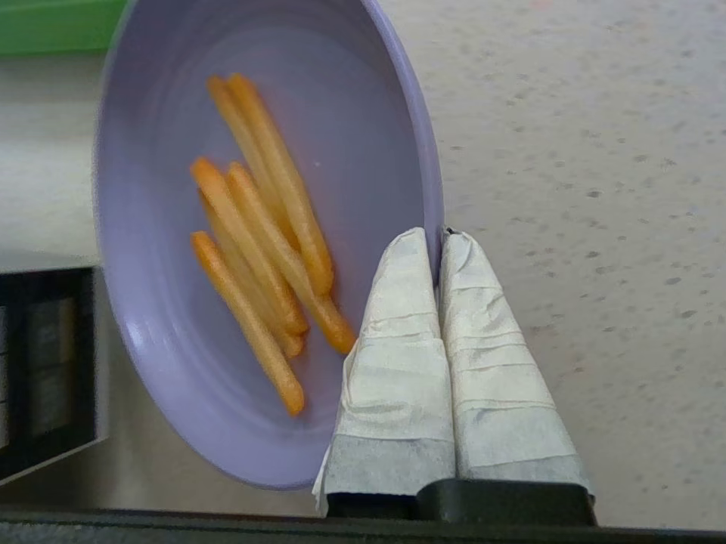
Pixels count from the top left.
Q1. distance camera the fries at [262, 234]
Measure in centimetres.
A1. 19.0cm

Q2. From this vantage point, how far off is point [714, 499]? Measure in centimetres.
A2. 19.3cm

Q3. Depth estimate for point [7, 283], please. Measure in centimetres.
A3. 24.3cm

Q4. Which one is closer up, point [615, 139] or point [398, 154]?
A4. Point [398, 154]

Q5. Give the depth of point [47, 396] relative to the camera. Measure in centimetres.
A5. 25.3cm

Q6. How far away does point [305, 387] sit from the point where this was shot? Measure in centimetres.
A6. 19.5cm

